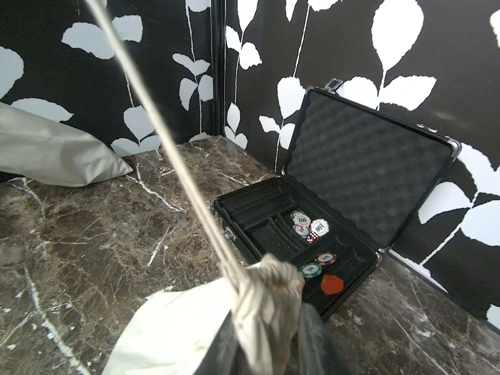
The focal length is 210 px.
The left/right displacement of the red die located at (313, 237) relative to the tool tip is 8.5 centimeters right.
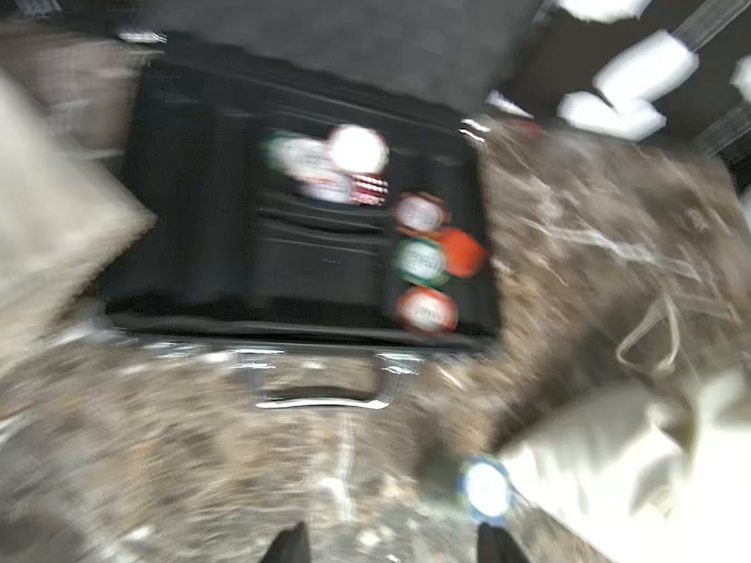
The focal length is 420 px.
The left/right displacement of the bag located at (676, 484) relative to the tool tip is 19.0 centimeters right.
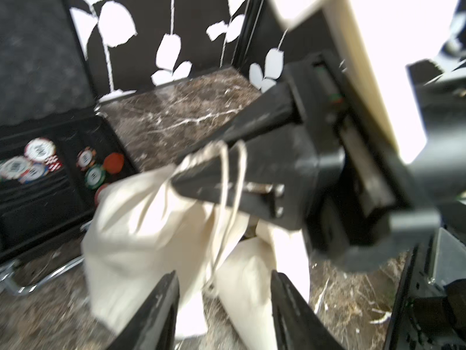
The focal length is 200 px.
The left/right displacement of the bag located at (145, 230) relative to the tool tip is 5.1 centimeters left.
